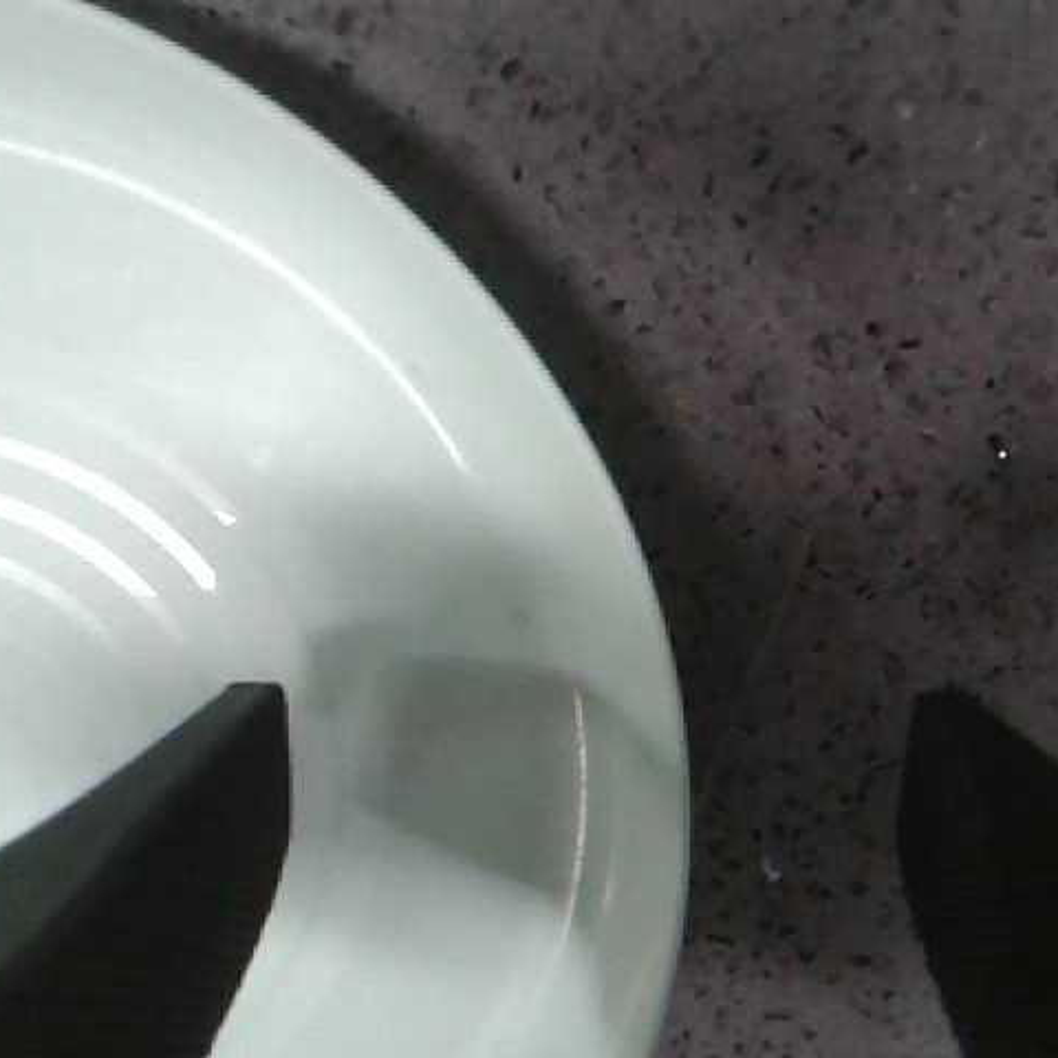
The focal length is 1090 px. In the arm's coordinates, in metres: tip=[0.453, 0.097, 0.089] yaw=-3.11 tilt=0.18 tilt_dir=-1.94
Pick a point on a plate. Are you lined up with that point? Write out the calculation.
Plate: at (225, 430)
Spot straight below the gripper: (590, 695)
Offset right in the picture ~ -0.046 m
Offset up in the picture ~ 0.032 m
Picture right, in the arm's axes = (cos(yaw), sin(yaw)) = (cos(-3.11), sin(-3.11)) = (-1.000, -0.032)
Picture up, in the arm's axes = (-sin(yaw), cos(yaw)) = (0.032, -1.000)
Move = offset right * picture right + offset up * picture up = -0.046 * (-1.000, -0.032) + 0.032 * (0.032, -1.000) = (0.047, -0.031) m
New position = tip + move = (0.453, 0.097) + (0.047, -0.031) = (0.500, 0.066) m
Distance to move = sqrt(0.047**2 + (-0.031)**2) = 0.056 m
Lined up (within 0.02 m)? 0.056 >= 0.02, so no
